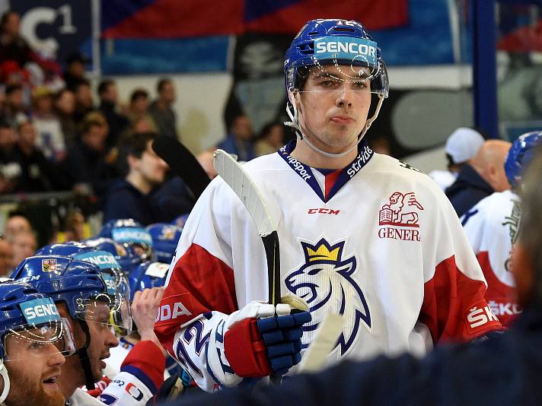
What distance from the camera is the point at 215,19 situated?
2020 centimetres

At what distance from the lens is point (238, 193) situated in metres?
4.55

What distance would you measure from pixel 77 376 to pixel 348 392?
359 cm

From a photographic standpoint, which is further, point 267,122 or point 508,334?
point 267,122

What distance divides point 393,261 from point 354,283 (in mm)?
111

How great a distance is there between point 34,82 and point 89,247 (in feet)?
39.7

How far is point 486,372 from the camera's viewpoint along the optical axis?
85.8 inches

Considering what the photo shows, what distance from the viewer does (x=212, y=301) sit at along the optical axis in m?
4.69

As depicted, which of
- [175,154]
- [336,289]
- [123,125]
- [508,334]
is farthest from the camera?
[123,125]

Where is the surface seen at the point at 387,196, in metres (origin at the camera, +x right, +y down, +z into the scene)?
(0.30, -0.02, 4.78)

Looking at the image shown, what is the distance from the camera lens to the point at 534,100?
510 inches

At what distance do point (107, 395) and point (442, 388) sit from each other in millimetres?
3785

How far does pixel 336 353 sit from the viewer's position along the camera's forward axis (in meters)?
4.55

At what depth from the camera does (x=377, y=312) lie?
15.0ft

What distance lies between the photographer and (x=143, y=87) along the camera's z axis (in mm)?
20312

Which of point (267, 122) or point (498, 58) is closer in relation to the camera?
point (498, 58)

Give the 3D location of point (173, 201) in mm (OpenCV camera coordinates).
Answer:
(-573, -7, 11026)

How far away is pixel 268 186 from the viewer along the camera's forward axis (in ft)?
15.7

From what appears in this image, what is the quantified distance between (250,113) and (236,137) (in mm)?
1209

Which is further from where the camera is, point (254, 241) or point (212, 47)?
point (212, 47)

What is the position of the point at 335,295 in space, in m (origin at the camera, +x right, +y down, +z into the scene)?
(0.16, 0.23, 4.57)

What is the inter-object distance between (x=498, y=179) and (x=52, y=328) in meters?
5.53

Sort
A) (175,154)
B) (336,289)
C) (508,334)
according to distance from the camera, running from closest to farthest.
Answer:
(508,334) → (336,289) → (175,154)
